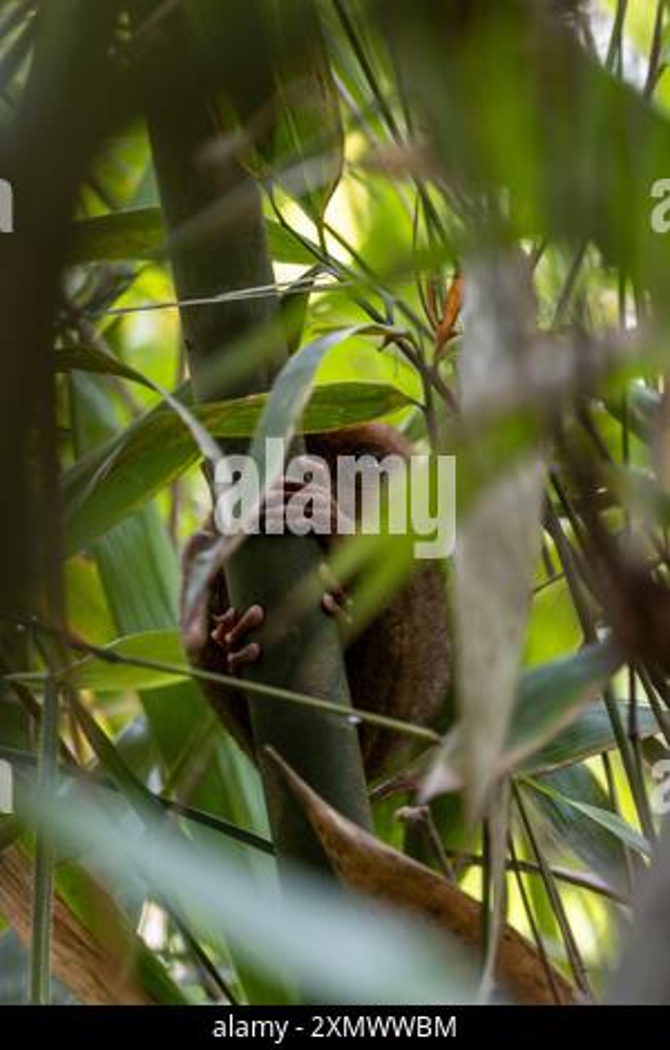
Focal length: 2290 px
Question: What distance separates point (x=81, y=103) from the camera in cm?
Answer: ~51.1cm

Question: Order the curled dry leaf @ (x=492, y=523) and the blurred green leaf @ (x=177, y=452) by distance to the camera: which is closest?
Answer: The curled dry leaf

Question: Between the curled dry leaf @ (x=492, y=523) and point (x=81, y=103), how far is it in cm?
Answer: ~13.8cm

Question: Work out how far point (x=233, y=260) is from the camera's viewpoint. Measure in cm.
Answer: ~82.0cm

Question: Does the camera see point (x=242, y=269) from a shorter distance than point (x=374, y=867)? (Y/N)
Answer: N

Question: Not the pixel distance, the real one: how far is the blurred green leaf @ (x=177, y=452) from point (x=374, y=867) in cm?
Answer: ~23.5cm

